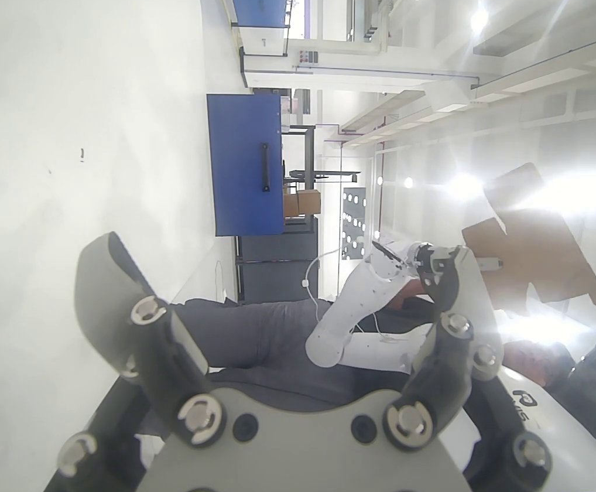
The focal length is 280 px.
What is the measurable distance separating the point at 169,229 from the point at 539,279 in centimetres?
56.0

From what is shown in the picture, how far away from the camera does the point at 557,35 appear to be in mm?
3349

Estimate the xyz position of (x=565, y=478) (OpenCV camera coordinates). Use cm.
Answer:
(35.0, 30.8, 32.7)

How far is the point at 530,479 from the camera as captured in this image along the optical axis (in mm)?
58

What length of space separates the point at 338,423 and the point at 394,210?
788.0cm

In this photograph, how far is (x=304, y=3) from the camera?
18.026 ft

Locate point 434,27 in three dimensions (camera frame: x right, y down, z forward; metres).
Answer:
(2.494, -3.994, 4.715)

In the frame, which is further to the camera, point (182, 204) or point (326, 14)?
point (326, 14)

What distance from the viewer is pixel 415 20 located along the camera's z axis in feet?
16.585

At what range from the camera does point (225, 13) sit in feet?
13.227

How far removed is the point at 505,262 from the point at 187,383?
49.6cm

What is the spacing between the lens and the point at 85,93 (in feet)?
0.751

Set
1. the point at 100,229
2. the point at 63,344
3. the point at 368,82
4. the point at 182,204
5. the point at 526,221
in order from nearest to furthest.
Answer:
the point at 63,344 < the point at 100,229 < the point at 526,221 < the point at 182,204 < the point at 368,82

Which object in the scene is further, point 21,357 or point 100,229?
point 100,229

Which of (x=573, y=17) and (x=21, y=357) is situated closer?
(x=21, y=357)

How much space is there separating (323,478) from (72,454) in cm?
6.0

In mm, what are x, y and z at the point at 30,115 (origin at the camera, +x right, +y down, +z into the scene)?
(-176, -85, 174)

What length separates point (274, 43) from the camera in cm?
491.9

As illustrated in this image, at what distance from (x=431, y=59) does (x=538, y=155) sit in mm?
2720

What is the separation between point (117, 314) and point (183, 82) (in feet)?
1.823

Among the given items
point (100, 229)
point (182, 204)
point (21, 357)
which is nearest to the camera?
point (21, 357)

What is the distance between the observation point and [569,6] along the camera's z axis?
2.993 meters

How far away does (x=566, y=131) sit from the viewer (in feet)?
12.546
